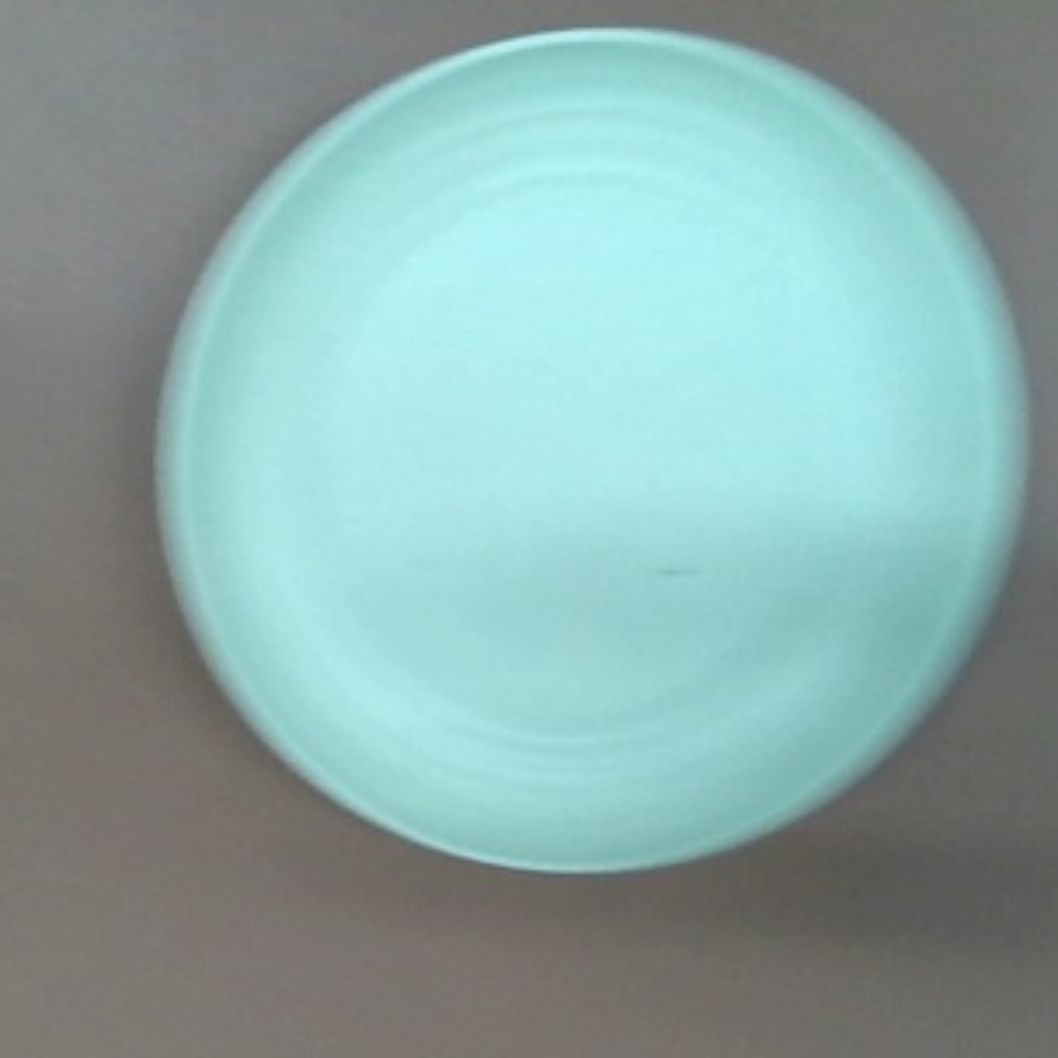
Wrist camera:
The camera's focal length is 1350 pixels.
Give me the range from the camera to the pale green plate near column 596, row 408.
about 0.378 meters
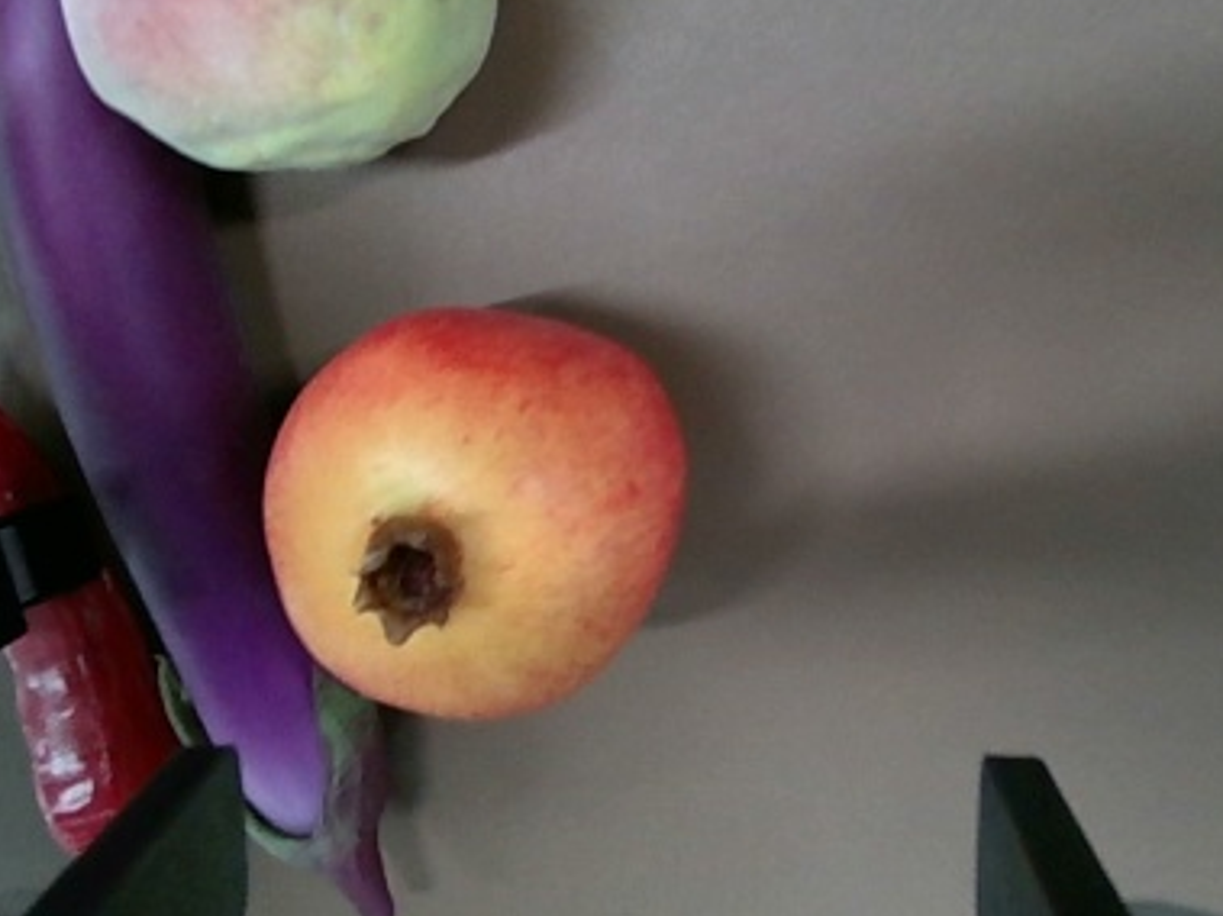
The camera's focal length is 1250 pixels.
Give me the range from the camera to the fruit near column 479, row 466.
about 0.209 meters
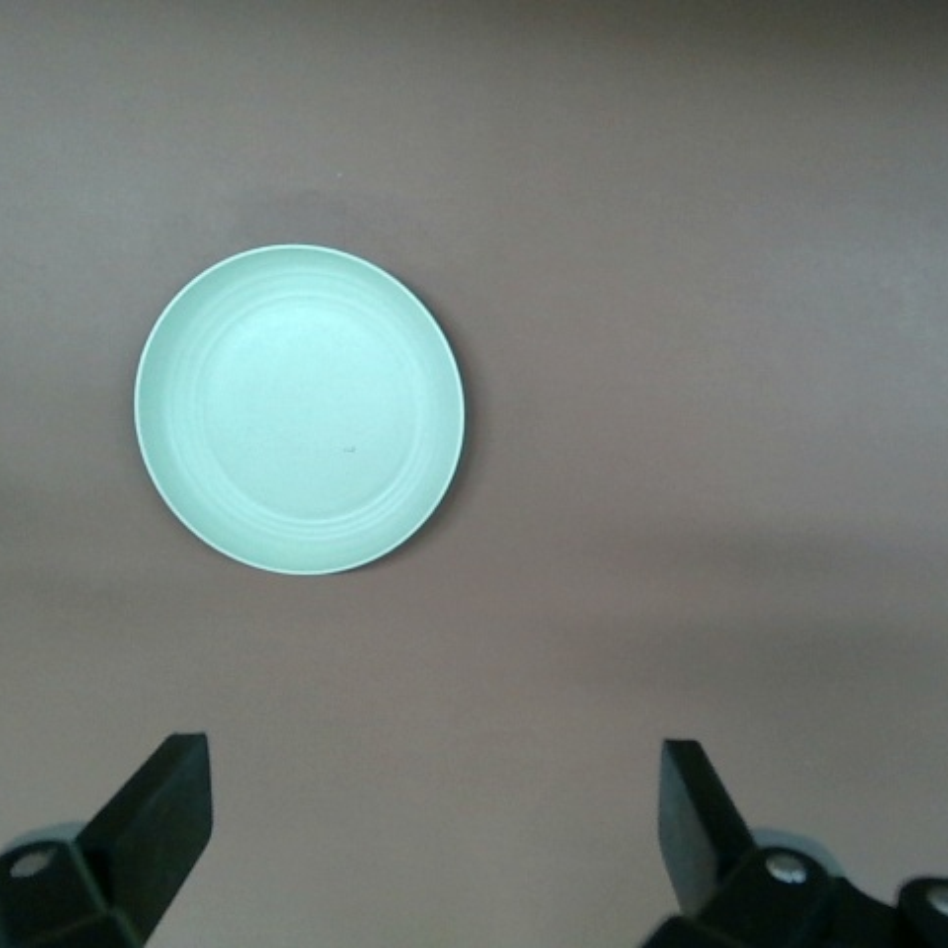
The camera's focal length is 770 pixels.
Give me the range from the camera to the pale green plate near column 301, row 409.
about 0.543 meters
